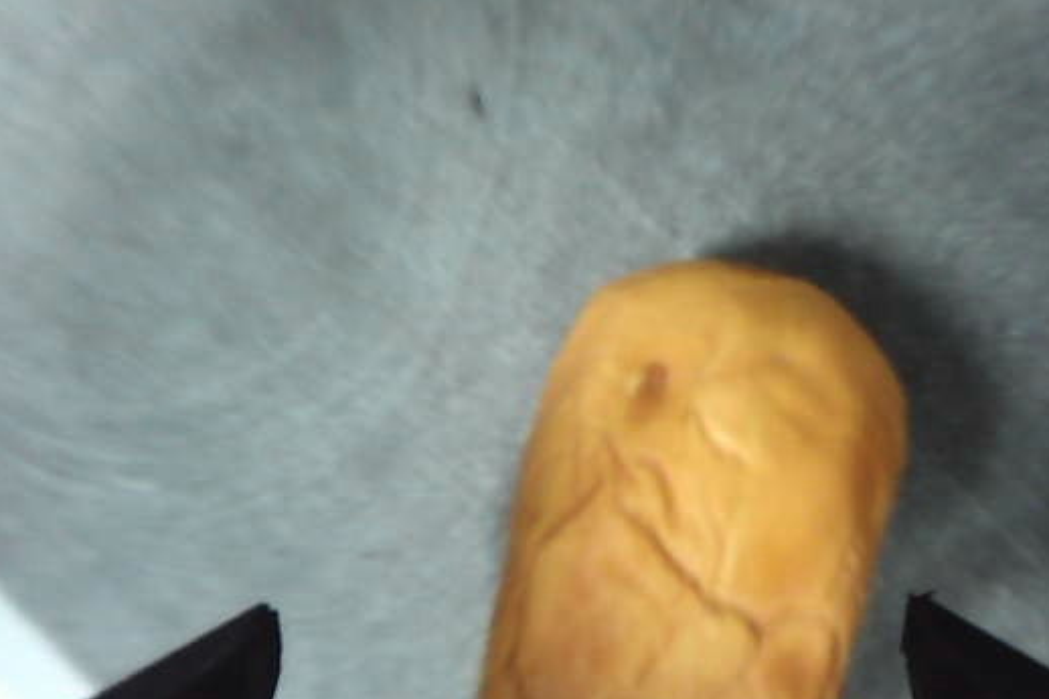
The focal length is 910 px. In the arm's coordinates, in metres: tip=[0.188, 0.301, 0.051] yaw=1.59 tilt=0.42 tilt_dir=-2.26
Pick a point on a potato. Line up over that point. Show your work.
Potato: pixel (687, 578)
Spot straight below the gripper: (598, 631)
Offset right in the image ≈ 0.015 m
Offset up in the image ≈ 0.014 m
Image right, in the arm's axes = (cos(yaw), sin(yaw)) = (cos(1.59), sin(1.59)) = (-0.019, 1.000)
Image up, in the arm's axes = (-sin(yaw), cos(yaw)) = (-1.000, -0.019)
Move = offset right * image right + offset up * image up = 0.015 * (-0.019, 1.000) + 0.014 * (-1.000, -0.019) = (-0.014, 0.015) m
New position = tip + move = (0.188, 0.301) + (-0.014, 0.015) = (0.174, 0.316) m
Length of the move = sqrt((-0.014)^2 + 0.015^2) = 0.021 m
Lined up to begin with (within 0.02 m)? 0.021 >= 0.02, so no
